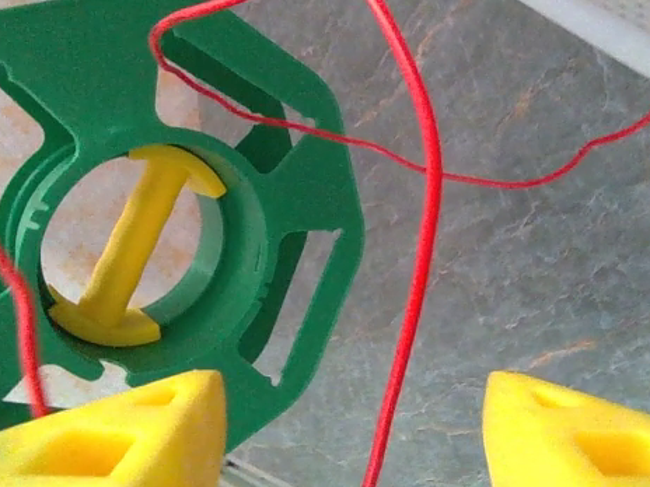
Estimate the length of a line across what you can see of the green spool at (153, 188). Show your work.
Actual size ≈ 25.6 cm
Endpoints: (41, 3), (286, 408)
Size in pixels = √((286 - 41)² + (408 - 3)²) = 473 px
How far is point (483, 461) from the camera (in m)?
0.42
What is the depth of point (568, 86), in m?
0.36
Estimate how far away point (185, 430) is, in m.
0.07
